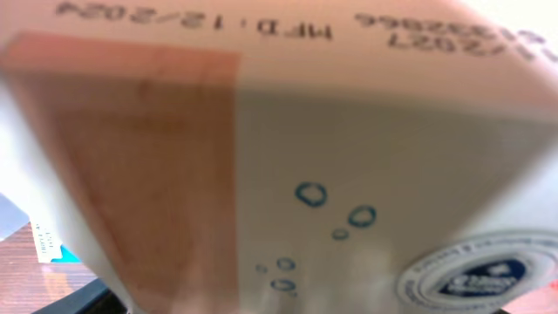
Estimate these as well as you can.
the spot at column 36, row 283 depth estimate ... 18.6 centimetres
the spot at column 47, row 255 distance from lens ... 18.0 centimetres
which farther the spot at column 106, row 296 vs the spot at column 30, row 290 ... The spot at column 30, row 290
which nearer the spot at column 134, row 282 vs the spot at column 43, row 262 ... The spot at column 134, row 282
